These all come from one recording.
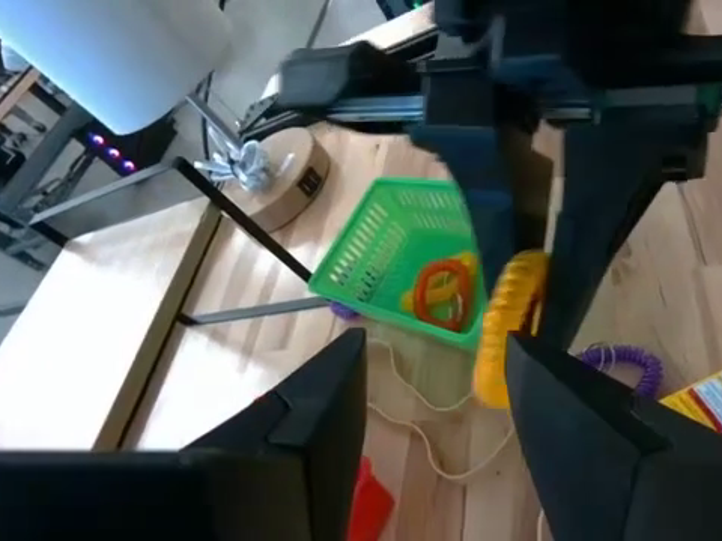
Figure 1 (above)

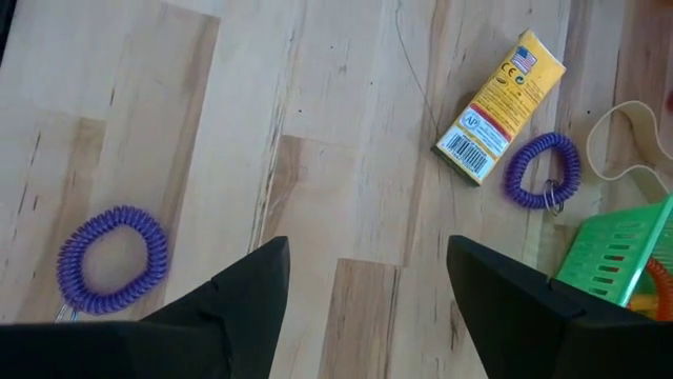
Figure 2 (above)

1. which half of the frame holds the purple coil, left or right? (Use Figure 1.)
right
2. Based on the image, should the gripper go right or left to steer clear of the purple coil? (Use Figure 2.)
right
